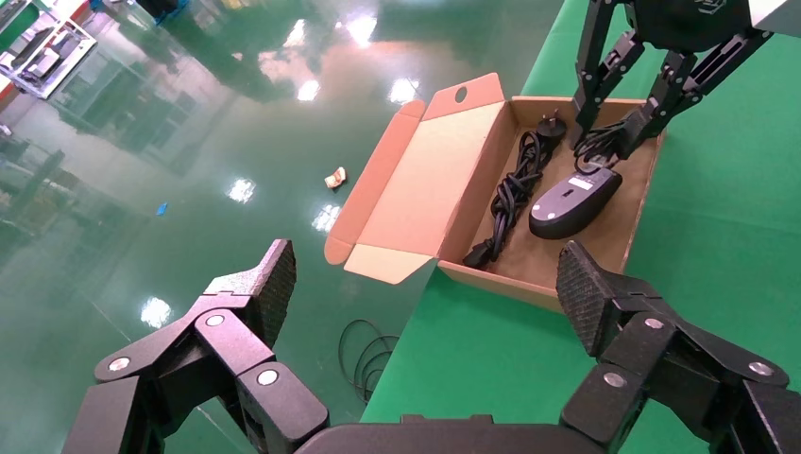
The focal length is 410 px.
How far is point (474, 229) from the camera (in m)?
0.503
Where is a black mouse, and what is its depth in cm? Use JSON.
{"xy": [567, 202], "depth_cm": 42.0}
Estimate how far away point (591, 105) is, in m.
0.368
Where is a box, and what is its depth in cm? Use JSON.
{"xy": [417, 199], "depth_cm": 54.4}
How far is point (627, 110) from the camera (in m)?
0.448
